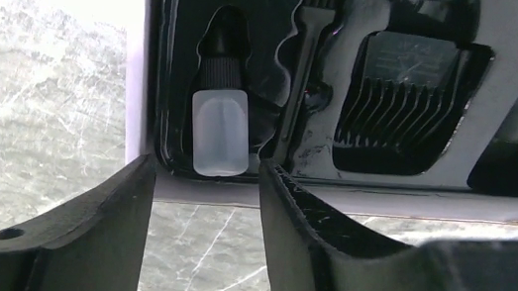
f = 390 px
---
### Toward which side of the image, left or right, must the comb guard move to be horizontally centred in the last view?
Left

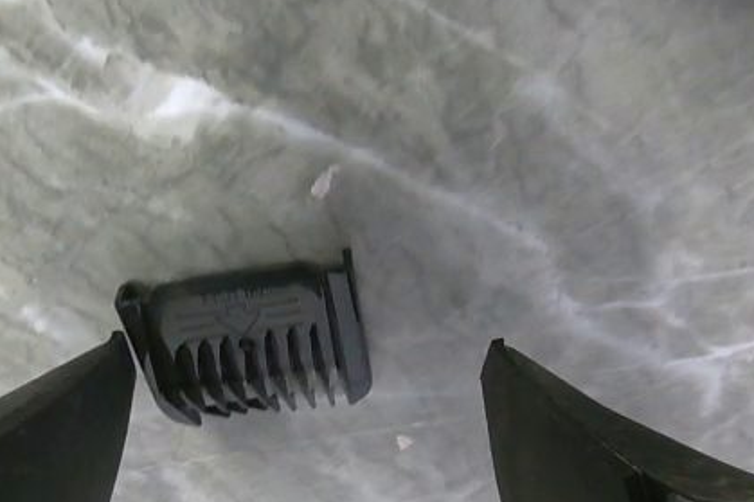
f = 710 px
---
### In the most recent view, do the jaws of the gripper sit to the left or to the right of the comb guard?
Right

